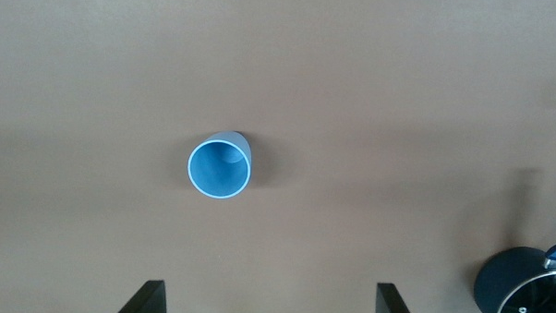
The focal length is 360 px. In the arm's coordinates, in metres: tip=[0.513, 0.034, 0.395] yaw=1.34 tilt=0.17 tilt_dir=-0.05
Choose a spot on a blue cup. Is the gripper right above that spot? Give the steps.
Blue cup: at (218, 166)
Spot straight below the gripper: (279, 128)
Error right in the picture ≈ -0.093 m
Error up in the picture ≈ -0.052 m
Picture right, in the arm's axes = (cos(yaw), sin(yaw)) = (cos(1.34), sin(1.34)) = (0.229, 0.973)
Picture up, in the arm's axes = (-sin(yaw), cos(yaw)) = (-0.973, 0.229)
Move = error right * picture right + error up * picture up = -0.093 * (0.229, 0.973) + (-0.052) * (-0.973, 0.229) = (0.029, -0.102) m
Target = tip + move = (0.513, 0.034) + (0.029, -0.102) = (0.542, -0.068) m
Length of the move = sqrt(0.029^2 + (-0.102)^2) = 0.106 m
Lined up (within 0.02 m)? 0.106 >= 0.02, so no
